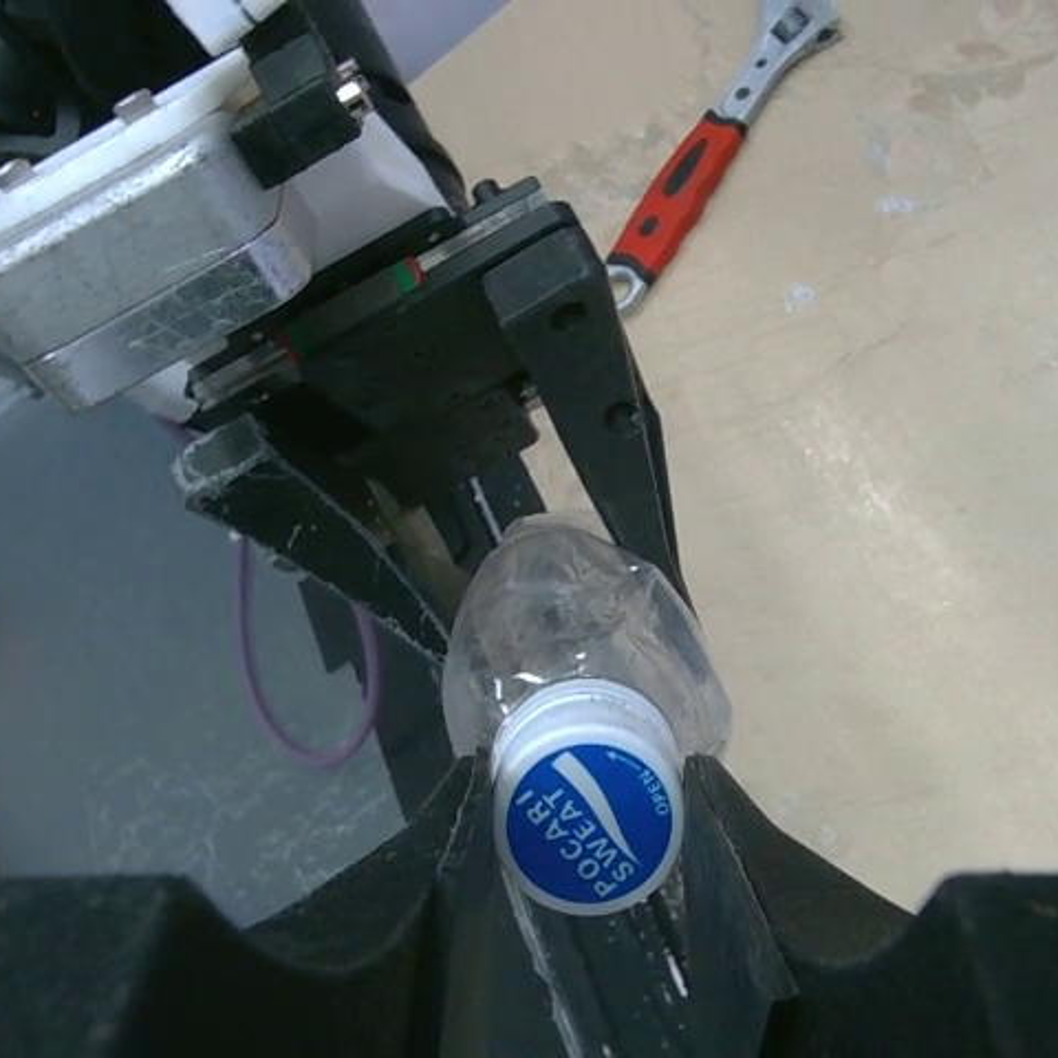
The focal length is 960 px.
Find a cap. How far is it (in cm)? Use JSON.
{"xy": [587, 761], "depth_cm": 12.2}
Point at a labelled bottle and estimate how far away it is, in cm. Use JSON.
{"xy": [587, 825], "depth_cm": 12.3}
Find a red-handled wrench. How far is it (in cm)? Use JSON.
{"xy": [704, 159], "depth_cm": 55.0}
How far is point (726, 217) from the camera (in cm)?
55.2
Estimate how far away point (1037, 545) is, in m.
0.436
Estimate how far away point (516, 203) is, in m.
0.184
